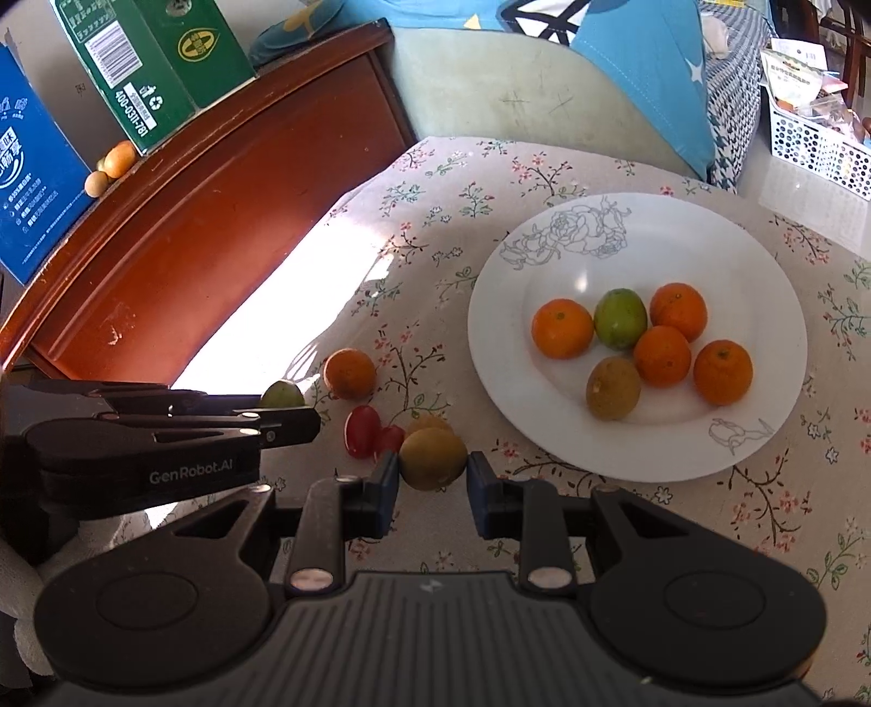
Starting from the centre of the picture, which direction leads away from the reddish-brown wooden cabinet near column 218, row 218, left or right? right
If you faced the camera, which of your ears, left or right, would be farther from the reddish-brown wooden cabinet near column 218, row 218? left
